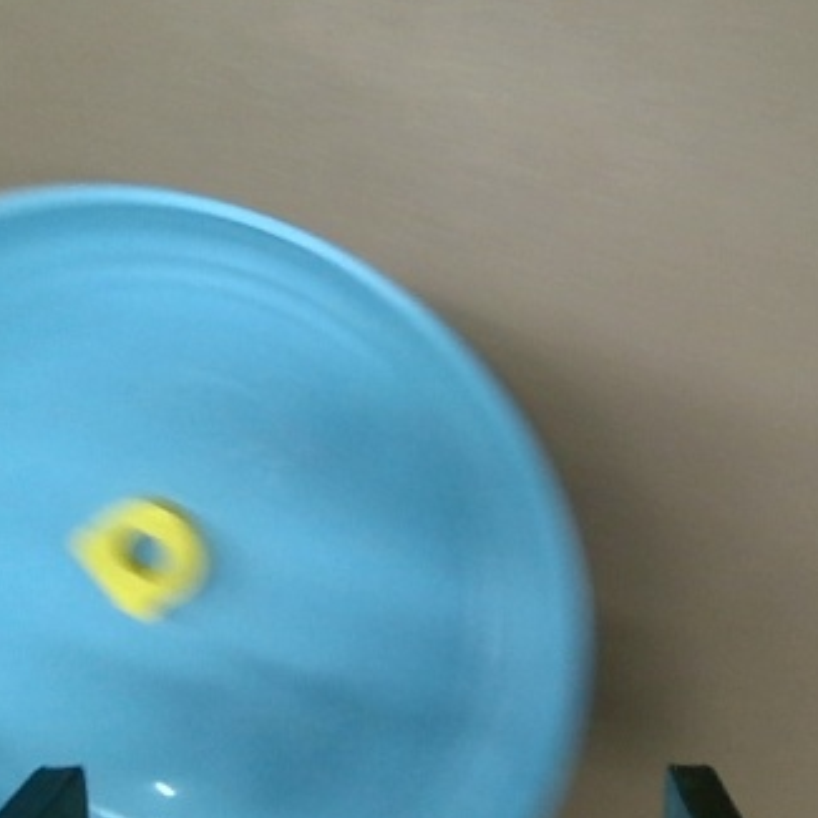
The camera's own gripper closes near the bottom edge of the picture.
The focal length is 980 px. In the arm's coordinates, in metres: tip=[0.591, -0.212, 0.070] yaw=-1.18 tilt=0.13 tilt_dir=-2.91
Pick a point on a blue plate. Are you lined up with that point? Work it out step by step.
Blue plate: at (323, 746)
Going straight down, the gripper lands at: (402, 624)
Gap right in the image ≈ -0.020 m
Gap up in the image ≈ -0.032 m
Image right, in the arm's axes = (cos(yaw), sin(yaw)) = (cos(-1.18), sin(-1.18)) = (0.381, -0.925)
Image up, in the arm's axes = (-sin(yaw), cos(yaw)) = (0.925, 0.381)
Move = gap right * image right + gap up * image up = -0.020 * (0.381, -0.925) + (-0.032) * (0.925, 0.381) = (-0.037, 0.006) m
New position = tip + move = (0.591, -0.212) + (-0.037, 0.006) = (0.554, -0.206) m
Length of the move = sqrt((-0.037)^2 + 0.006^2) = 0.037 m
Lined up (within 0.02 m)? 0.037 >= 0.02, so no
